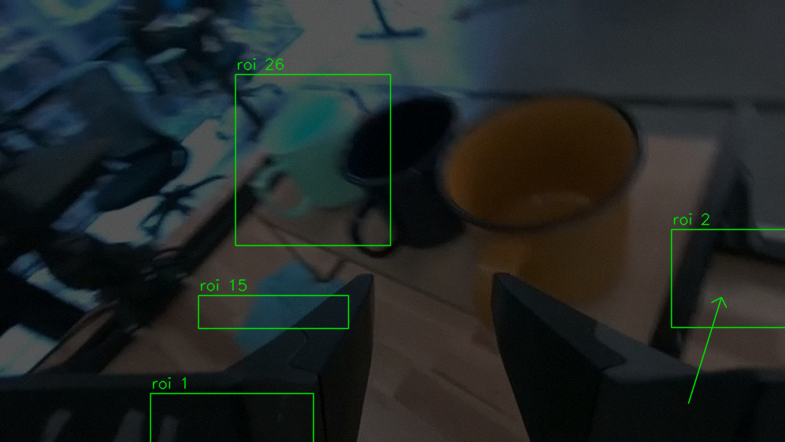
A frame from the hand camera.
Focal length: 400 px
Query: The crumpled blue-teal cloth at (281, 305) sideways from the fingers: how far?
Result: It comes to 16.1 cm to the left.
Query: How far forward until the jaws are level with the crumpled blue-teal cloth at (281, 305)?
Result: 33.4 cm.
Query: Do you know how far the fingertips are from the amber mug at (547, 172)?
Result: About 19.9 cm.
